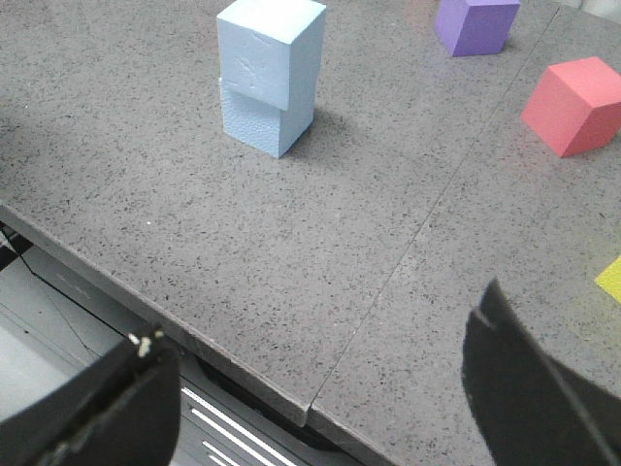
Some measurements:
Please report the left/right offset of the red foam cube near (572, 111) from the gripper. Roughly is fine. 23 cm to the right
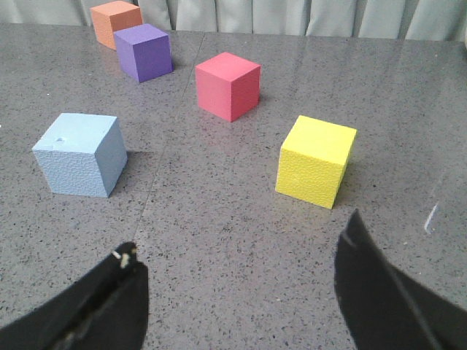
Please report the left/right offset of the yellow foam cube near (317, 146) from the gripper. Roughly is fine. 8 cm to the right
